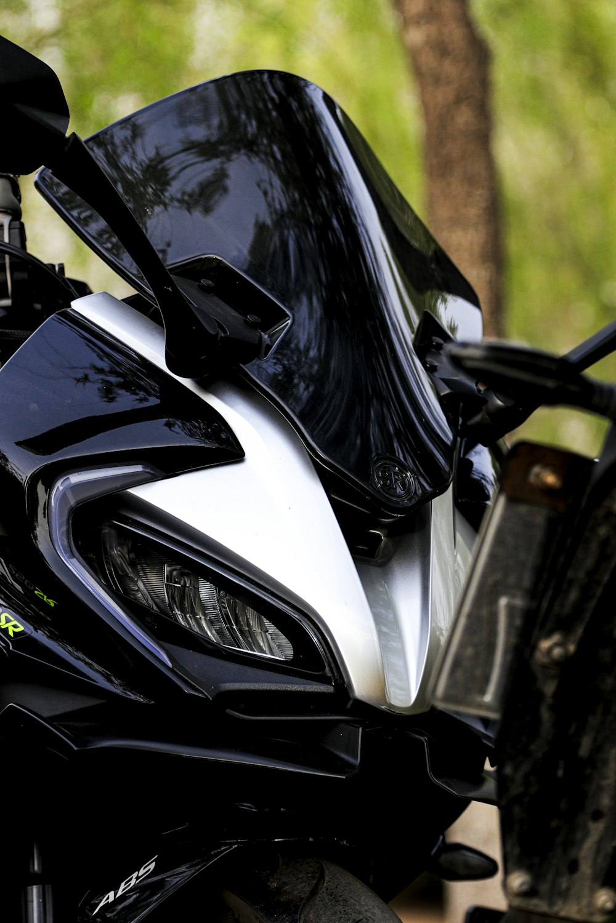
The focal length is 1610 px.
What depth would a depth sensor at the camera report for the mirror stem at (130, 234)? Roughly is fine.
Answer: Approx. 115 cm.
Estimate how far the mirror stem at (130, 234) lies from the headlight lens at (193, 596) in the physical scene. Roughly is fine.
Answer: Approx. 26 cm.
